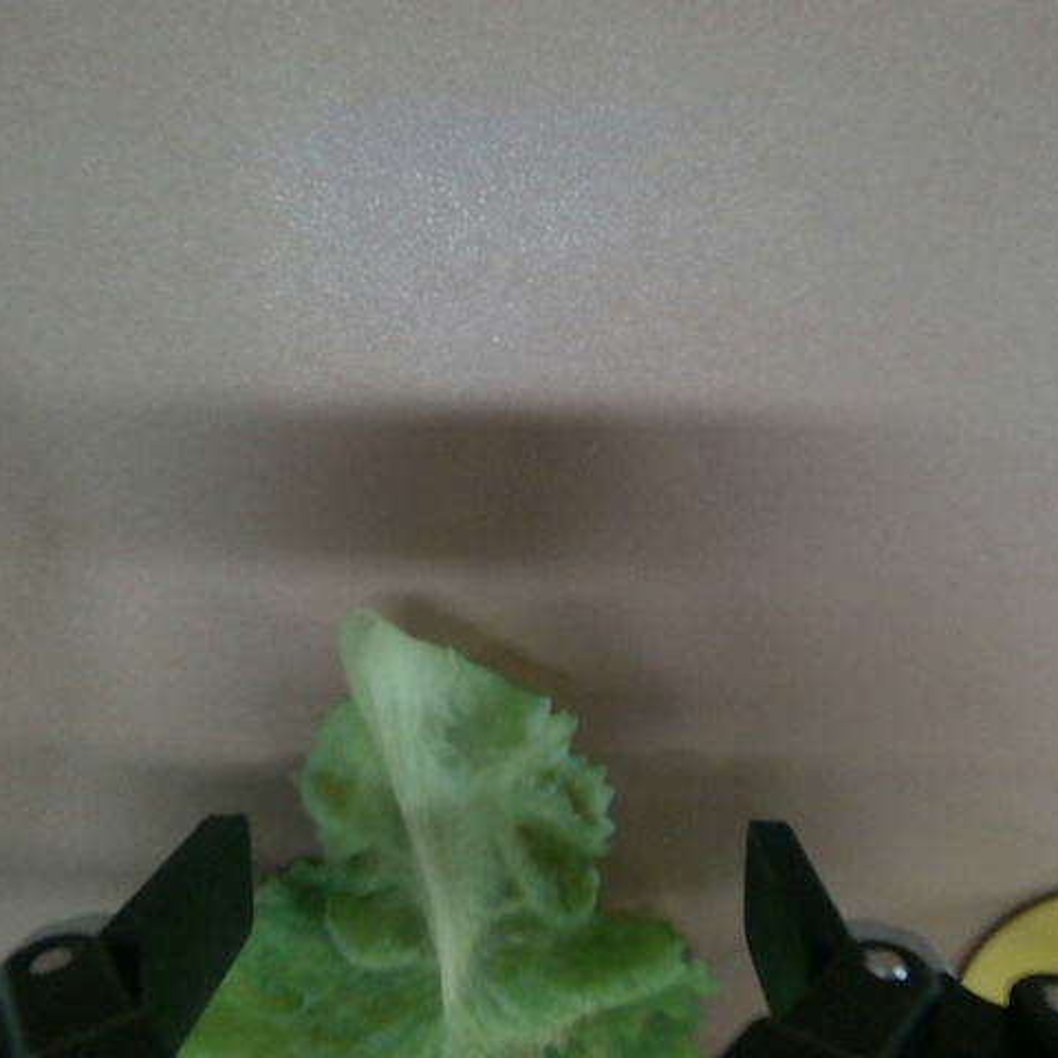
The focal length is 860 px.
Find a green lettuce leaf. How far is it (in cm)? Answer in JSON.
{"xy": [448, 935], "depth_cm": 16.7}
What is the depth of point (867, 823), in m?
0.189
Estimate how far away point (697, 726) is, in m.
0.183
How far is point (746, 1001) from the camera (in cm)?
19.7
